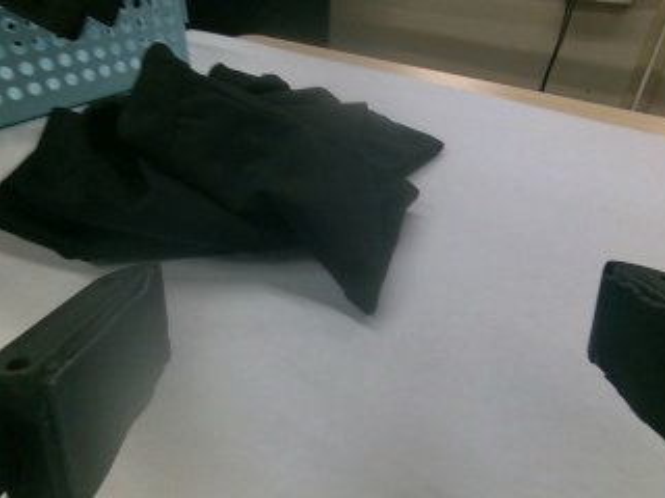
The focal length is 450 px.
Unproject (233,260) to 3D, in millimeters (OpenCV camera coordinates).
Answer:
(-49, 6, 224)

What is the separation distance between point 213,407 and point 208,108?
0.134 meters

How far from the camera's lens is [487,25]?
1.375m

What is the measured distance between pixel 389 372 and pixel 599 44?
1.424 m

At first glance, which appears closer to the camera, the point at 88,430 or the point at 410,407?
the point at 88,430

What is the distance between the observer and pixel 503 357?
0.565 feet

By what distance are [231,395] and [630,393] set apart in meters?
0.125

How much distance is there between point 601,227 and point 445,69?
143.7 cm

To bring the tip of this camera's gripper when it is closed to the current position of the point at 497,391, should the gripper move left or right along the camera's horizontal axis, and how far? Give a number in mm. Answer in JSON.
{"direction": "right", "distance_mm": 49}

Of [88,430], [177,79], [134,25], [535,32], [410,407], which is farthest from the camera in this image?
[535,32]

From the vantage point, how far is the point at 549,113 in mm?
360

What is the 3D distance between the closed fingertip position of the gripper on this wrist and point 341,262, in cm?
8.1

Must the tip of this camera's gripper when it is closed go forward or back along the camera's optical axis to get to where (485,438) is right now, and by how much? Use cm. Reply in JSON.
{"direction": "forward", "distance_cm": 3.5}

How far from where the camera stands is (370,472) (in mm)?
140

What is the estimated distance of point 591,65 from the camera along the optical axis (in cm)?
127.1

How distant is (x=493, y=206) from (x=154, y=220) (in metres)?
0.179

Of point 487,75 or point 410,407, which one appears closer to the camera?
point 410,407

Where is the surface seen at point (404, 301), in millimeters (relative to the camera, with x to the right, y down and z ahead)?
(31, 23, 198)

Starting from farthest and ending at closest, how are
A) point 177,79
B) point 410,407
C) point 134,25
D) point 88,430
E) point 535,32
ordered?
point 535,32, point 134,25, point 177,79, point 410,407, point 88,430

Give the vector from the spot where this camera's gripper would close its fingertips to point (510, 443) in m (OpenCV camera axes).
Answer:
(0.048, 0.057, 0.033)

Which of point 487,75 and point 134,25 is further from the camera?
point 487,75

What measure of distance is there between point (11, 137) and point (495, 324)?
1.219ft

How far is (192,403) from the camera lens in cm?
16.1

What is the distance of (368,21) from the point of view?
1602 millimetres

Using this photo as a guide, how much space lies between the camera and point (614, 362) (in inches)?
3.36

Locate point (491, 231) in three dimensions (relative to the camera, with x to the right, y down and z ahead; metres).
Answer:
(0.084, -0.009, 0.236)

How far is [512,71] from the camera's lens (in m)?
1.399
